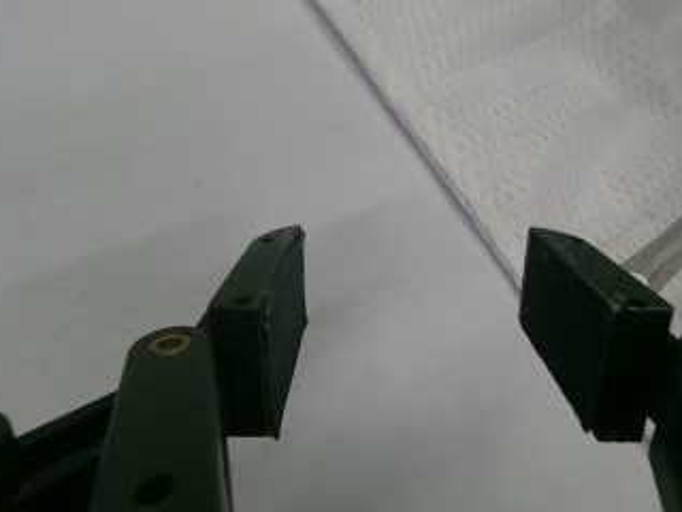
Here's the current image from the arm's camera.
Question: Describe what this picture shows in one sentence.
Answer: Two dark gripper fingers are open above a plain pale surface, with a white, textured, fabric-like item at the upper right.

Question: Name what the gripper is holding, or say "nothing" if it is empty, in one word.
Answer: Nothing

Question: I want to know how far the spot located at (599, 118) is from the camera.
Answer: 8.2 inches

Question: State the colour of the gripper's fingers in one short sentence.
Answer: The gripper's fingers are black.

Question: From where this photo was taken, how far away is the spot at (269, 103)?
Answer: 6.6 inches

